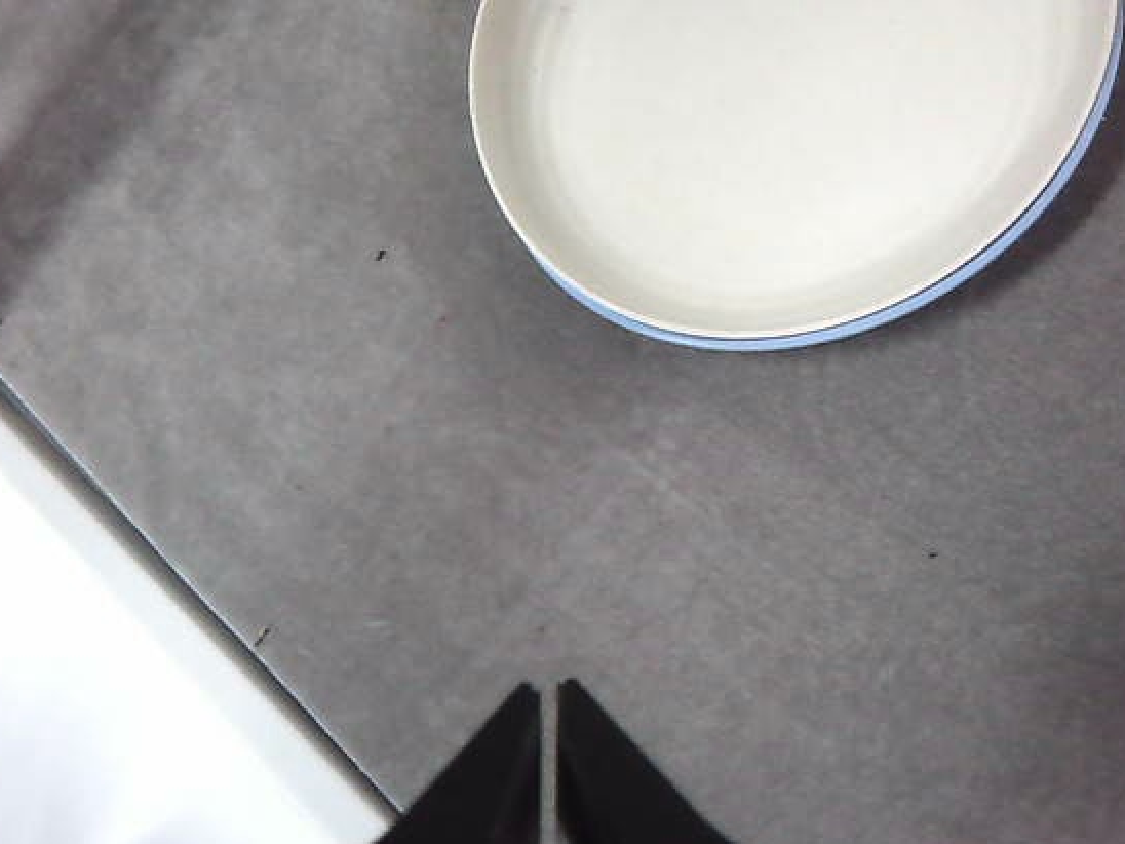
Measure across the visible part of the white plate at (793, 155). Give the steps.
True span ≈ 18.5 cm
Edges: (485, 175), (1072, 175)
Apparent span = 1072 − 485 = 587 px
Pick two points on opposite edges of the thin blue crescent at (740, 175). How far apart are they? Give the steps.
True span ≈ 18.5 cm
Edges: (485, 175), (1072, 175)
Apparent span = 1072 − 485 = 587 px
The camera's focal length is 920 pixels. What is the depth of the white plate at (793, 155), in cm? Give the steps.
Distance = focal length × true span ÷ apparent span = 920 × 18.5 ÷ 587 = 29.0 cm
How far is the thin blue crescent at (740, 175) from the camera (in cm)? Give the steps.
Distance = focal length × true span ÷ apparent span = 920 × 18.5 ÷ 587 = 29.0 cm
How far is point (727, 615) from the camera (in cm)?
29.5
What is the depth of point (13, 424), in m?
0.427
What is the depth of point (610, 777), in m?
0.094
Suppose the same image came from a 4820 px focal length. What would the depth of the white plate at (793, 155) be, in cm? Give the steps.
Distance = focal length × true span ÷ apparent span = 4820 × 18.5 ÷ 587 = 151.9 cm
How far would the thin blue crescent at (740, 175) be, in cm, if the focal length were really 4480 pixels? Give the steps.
Distance = focal length × true span ÷ apparent span = 4480 × 18.5 ÷ 587 = 141.2 cm
